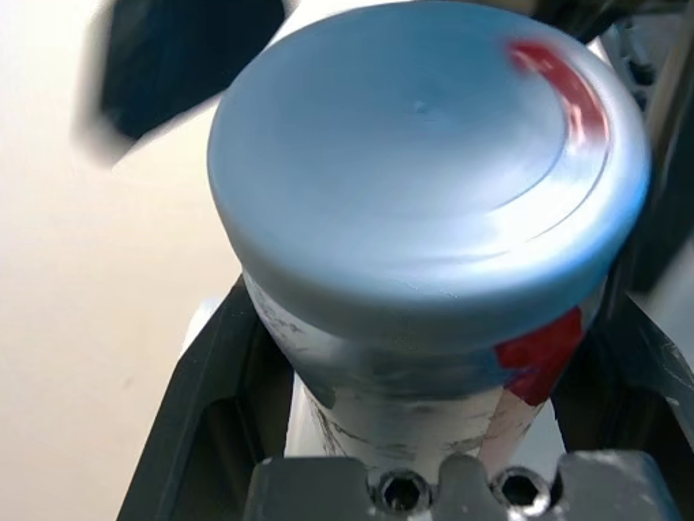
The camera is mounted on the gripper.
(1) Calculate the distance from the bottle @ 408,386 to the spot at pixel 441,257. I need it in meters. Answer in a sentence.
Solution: The straight-line distance between the bottle @ 408,386 and the spot at pixel 441,257 is 0.023 m.
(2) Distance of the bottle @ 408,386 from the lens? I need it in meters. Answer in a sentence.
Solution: The estimated depth of the bottle @ 408,386 from the camera is 0.076 m.
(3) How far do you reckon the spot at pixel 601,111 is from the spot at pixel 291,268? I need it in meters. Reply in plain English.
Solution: Straight-line distance, the spot at pixel 601,111 to the spot at pixel 291,268: 0.048 m.
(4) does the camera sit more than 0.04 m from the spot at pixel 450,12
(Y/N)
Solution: Y
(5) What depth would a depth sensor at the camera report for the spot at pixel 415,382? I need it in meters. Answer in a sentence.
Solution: The distance between the lens and the spot at pixel 415,382 is 0.074 m.
